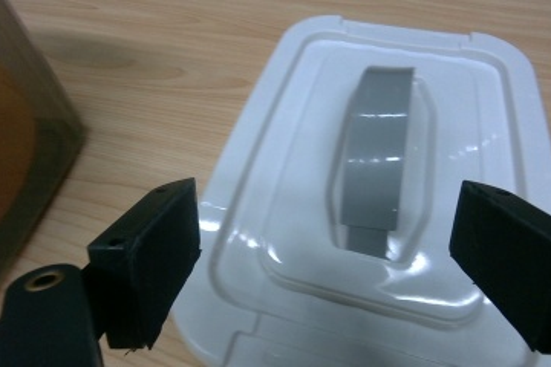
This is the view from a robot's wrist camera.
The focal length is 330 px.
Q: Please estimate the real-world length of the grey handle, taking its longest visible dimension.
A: About 91 millimeters
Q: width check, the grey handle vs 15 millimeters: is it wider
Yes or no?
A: Yes
